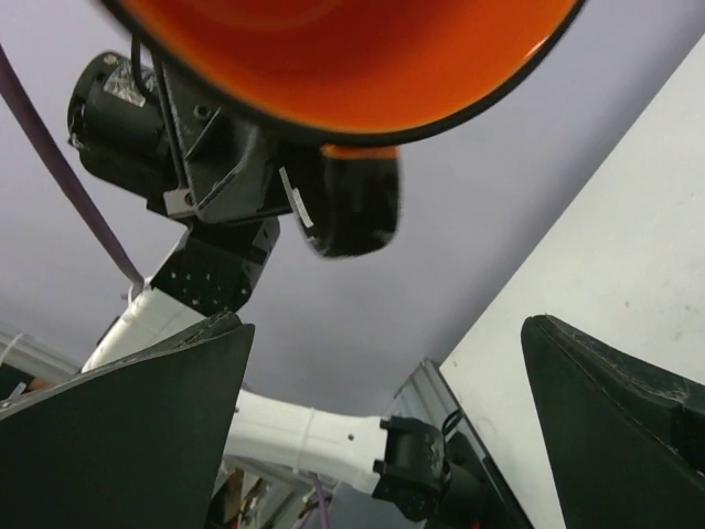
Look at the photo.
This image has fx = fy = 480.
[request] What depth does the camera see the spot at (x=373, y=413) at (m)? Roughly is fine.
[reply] 0.84 m
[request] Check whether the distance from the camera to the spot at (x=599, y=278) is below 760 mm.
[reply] yes
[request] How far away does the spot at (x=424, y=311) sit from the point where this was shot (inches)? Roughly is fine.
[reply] 31 in
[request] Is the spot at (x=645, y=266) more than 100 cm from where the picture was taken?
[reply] no
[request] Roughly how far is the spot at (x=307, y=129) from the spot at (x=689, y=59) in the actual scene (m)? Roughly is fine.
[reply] 0.83 m
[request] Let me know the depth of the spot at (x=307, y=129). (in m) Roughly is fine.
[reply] 0.08 m
